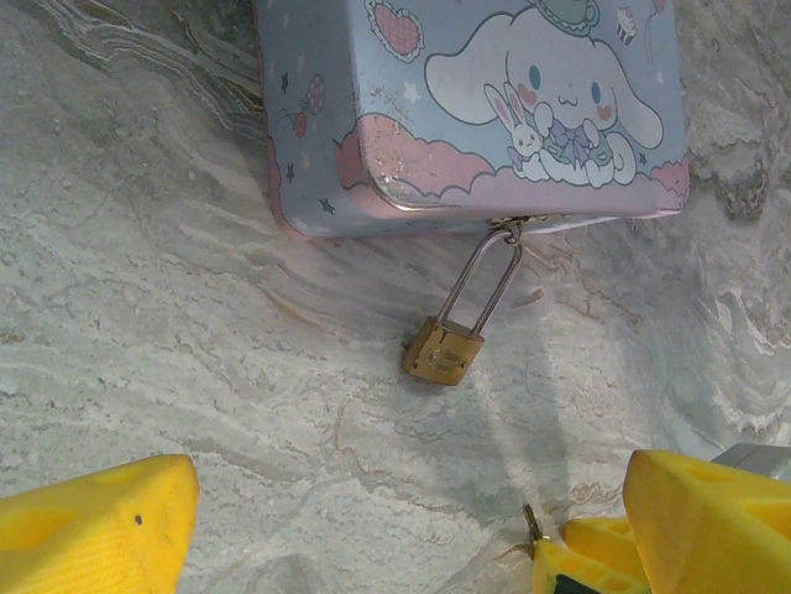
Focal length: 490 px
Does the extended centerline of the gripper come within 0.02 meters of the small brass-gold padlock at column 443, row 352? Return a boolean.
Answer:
false
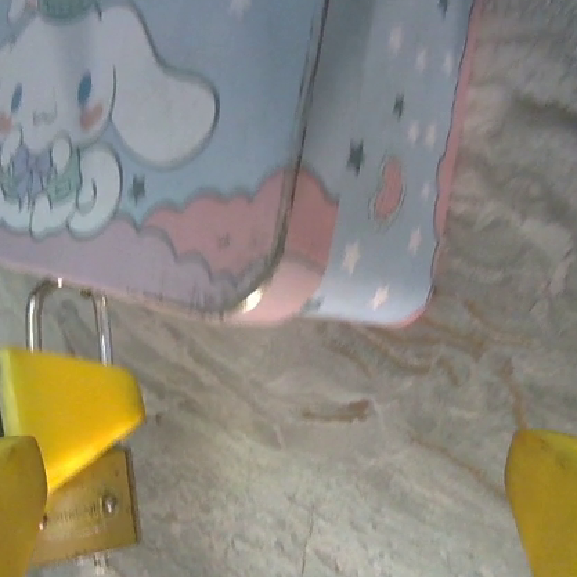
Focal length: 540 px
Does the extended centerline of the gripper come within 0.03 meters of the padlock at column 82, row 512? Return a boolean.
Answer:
false
